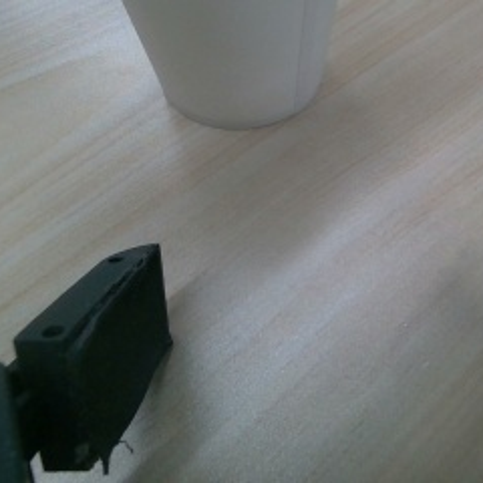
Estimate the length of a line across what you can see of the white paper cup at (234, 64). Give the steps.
Actual size ≈ 4.9 cm
Edges: (153, 64), (323, 64)
Apparent size = 323 − 153 = 170 px
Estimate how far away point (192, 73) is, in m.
0.117
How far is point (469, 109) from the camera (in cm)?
14.0
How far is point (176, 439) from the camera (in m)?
0.093
